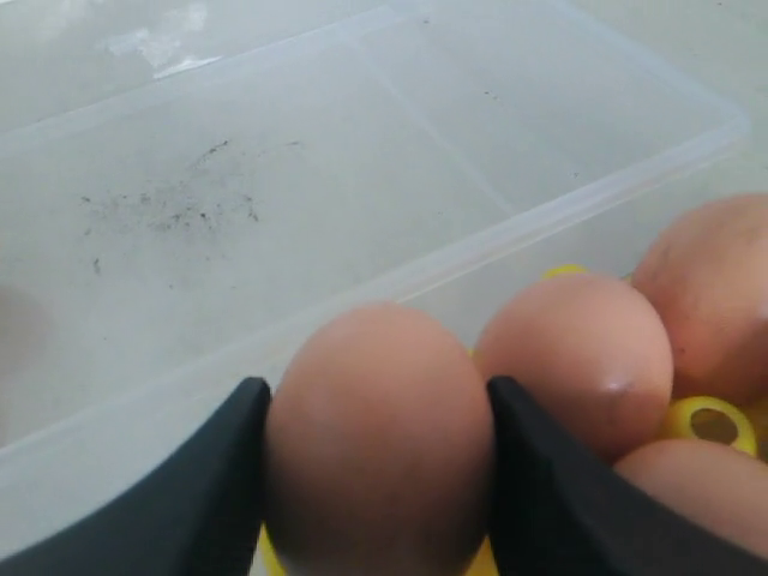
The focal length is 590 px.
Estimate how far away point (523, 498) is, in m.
0.095
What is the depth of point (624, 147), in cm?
26.0
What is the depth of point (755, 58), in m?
0.299
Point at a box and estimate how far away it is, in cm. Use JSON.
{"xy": [231, 171], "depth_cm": 27.1}
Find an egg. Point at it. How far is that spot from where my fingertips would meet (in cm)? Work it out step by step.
Where the fingertips would meet: pixel (378, 421), depth ≈ 12.0 cm
Egg: pixel (379, 431), depth ≈ 9.0 cm
Forward = object depth - fingertip depth = 9.0 - 12.0 = -3.0 cm
Right of the fingertips ≈ 0.0 cm
Down from the fingertips ≈ -0.7 cm
Distance = sqrt(forward^2 + right^2 + down^2) = sqrt((-3.0)^2 + 0.0^2 + (-0.7)^2) = 3.1 cm
